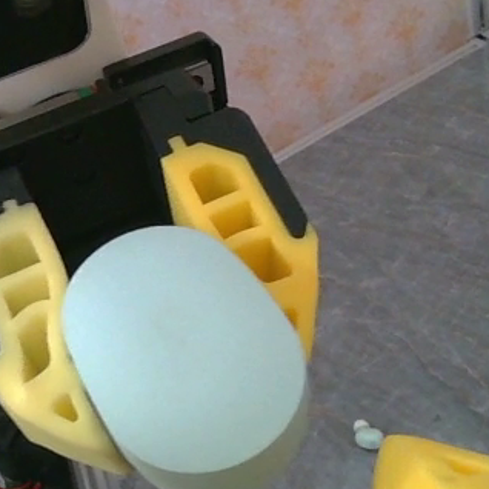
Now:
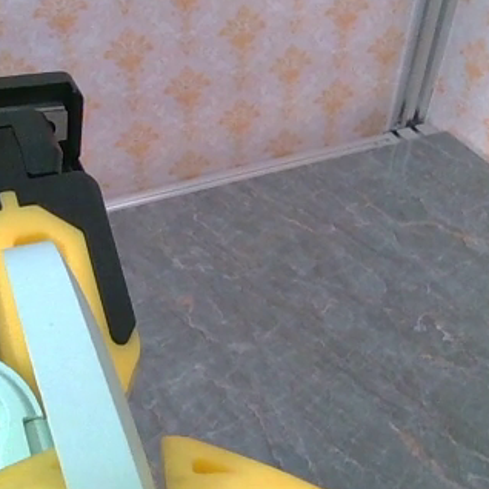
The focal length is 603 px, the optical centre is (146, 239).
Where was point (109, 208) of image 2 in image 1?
hidden
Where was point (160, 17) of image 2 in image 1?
[211, 8]
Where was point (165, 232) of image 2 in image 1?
hidden
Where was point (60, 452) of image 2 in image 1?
moved
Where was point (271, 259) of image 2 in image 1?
[381, 194]
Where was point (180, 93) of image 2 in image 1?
[251, 70]
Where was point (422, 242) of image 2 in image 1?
out of view
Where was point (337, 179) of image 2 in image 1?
[429, 100]
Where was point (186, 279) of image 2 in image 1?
hidden
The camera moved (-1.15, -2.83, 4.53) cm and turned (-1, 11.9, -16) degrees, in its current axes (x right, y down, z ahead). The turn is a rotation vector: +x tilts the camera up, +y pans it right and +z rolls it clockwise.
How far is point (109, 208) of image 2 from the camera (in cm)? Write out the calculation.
Match in image 1: hidden, so can't triangulate
Depth by eye ≈ 73.6 cm
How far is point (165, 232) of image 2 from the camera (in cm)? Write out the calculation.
Match in image 1: hidden, so can't triangulate
Depth by eye ≈ 69.7 cm
